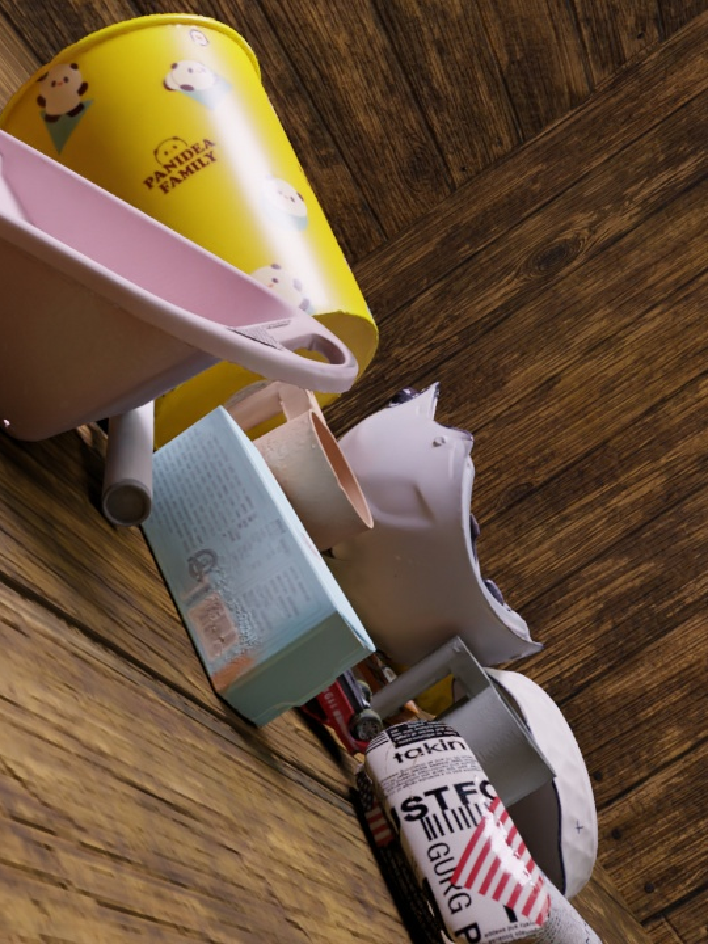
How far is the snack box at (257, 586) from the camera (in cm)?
65.5
